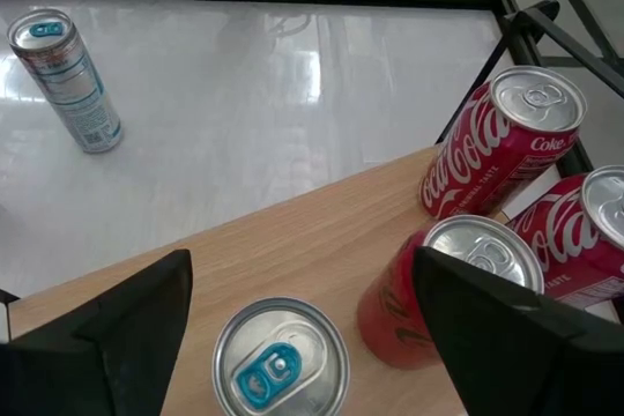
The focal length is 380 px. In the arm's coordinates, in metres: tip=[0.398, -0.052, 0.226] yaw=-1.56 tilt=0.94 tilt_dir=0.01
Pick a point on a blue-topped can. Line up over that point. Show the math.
Blue-topped can: pixel (282, 364)
Spot straight below the gripper: (292, 318)
Gap right in the image ≈ -0.004 m
Gap up in the image ≈ -0.016 m
Image right, in the arm's axes = (cos(yaw), sin(yaw)) = (cos(-1.56), sin(-1.56)) = (0.011, -1.000)
Image up, in the arm's axes = (-sin(yaw), cos(yaw)) = (1.000, 0.011)
Move = gap right × image right + gap up × image up = -0.004 × (0.011, -1.000) + (-0.016) × (1.000, 0.011) = (-0.016, 0.004) m
Goal = tip + move = (0.398, -0.052) + (-0.016, 0.004) = (0.382, -0.048) m
Length of the move = √((-0.016)² + 0.004²) = 0.016 m
Already lined up (within 0.02 m)? 0.016 < 0.02, so yes
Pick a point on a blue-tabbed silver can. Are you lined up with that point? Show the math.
Blue-tabbed silver can: pixel (45, 41)
Spot straight below the gripper: (292, 318)
Gap right in the image ≈ -0.187 m
Gap up in the image ≈ 0.231 m
Image right, in the arm's axes = (cos(yaw), sin(yaw)) = (cos(-1.56), sin(-1.56)) = (0.011, -1.000)
Image up, in the arm's axes = (-sin(yaw), cos(yaw)) = (1.000, 0.011)
Move = gap right × image right + gap up × image up = -0.187 × (0.011, -1.000) + 0.231 × (1.000, 0.011) = (0.229, 0.190) m
Goal = tip + move = (0.398, -0.052) + (0.229, 0.190) = (0.627, 0.138) m
Length of the move = √(0.229² + 0.190²) = 0.298 m
Lined up (within 0.02 m)? 0.298 ≥ 0.02, so no
